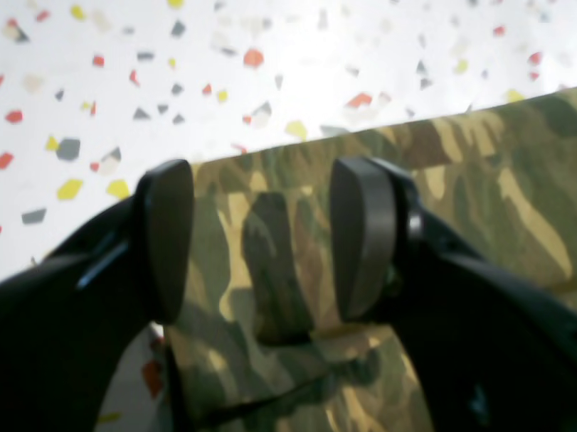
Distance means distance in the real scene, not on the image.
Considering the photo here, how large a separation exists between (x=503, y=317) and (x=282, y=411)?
0.130 m

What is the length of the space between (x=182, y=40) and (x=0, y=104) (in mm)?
107

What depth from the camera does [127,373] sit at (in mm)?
178

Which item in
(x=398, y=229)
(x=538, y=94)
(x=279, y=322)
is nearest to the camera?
(x=398, y=229)

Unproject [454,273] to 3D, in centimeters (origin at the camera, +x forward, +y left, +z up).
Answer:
(7.3, -3.1, -1.1)

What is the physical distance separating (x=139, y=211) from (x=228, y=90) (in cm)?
15.3

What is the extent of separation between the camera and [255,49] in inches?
8.90

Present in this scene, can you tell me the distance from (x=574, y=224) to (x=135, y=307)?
0.199m

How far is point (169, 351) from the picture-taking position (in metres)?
0.179

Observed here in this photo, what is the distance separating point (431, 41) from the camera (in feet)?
0.761

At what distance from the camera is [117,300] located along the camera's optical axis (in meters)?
0.079

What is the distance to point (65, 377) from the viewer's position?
66 mm

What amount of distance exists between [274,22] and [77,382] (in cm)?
22.1

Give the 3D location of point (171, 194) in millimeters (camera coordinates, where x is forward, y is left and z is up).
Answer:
(96, 30, 5)

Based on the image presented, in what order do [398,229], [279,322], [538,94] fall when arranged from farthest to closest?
[538,94], [279,322], [398,229]

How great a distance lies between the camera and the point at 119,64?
21.7cm

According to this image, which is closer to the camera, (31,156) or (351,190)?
(351,190)

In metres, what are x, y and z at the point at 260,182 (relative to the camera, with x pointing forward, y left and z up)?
(0.192, 0.014, 0.016)

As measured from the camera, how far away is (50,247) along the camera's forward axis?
0.188 m

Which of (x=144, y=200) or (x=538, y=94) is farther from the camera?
(x=538, y=94)

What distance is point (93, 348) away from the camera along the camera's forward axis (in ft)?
0.241

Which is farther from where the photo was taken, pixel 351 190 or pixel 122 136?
pixel 122 136

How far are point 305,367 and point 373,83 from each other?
0.518ft
